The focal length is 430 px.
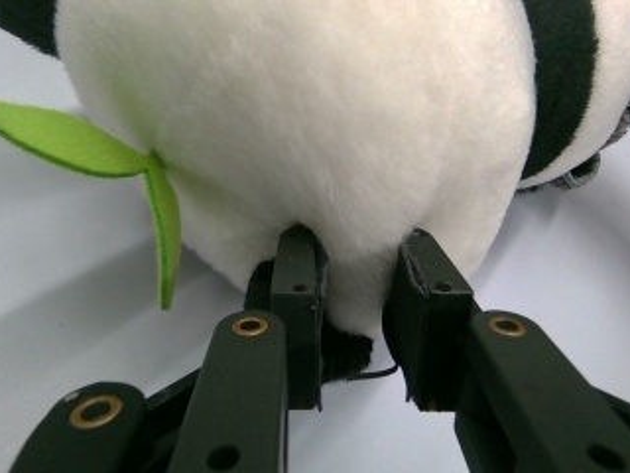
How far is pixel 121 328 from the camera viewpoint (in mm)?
126

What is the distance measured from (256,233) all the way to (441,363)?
4.9 cm

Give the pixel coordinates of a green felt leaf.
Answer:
[60,138]

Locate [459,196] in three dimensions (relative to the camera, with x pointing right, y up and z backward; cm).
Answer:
(3.3, 0.9, -9.8)

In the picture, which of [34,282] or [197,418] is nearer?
[197,418]

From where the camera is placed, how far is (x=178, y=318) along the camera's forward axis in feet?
0.444

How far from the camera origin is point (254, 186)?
9.1cm

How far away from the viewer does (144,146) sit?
95mm

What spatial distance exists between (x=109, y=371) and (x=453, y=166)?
4.17 inches

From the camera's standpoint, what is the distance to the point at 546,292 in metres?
0.232

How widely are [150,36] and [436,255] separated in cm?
7.6

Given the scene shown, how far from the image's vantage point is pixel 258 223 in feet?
0.321

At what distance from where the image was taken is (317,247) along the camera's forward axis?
0.300 feet

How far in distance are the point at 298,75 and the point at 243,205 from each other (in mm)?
30

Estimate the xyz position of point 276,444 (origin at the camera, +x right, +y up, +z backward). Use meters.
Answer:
(-0.004, -0.024, -0.048)

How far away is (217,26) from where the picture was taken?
3.46 inches

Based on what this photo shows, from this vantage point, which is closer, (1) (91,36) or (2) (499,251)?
(1) (91,36)

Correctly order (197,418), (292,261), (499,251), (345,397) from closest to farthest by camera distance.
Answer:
1. (197,418)
2. (292,261)
3. (345,397)
4. (499,251)
